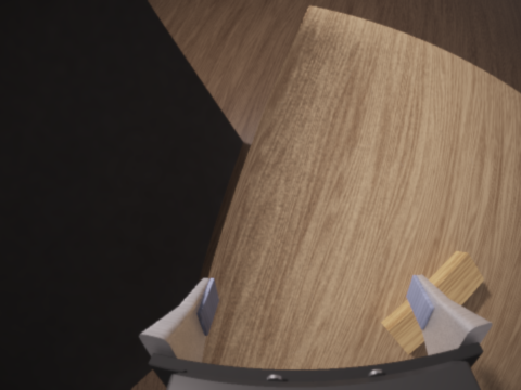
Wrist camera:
nearest to the jaws — the block or the spot at pixel (322,64)?

block

gripper to the spot at pixel (49,180): go left or go right?

left

Determine the axial distance between the fingertips and the spot at pixel (49,180). [inches] Number only.

5.6

Estimate the vertical offset, in the gripper frame, from the end-effector axis to the spot at pixel (49,180). [inches] Number only. Positive means down.

-0.7

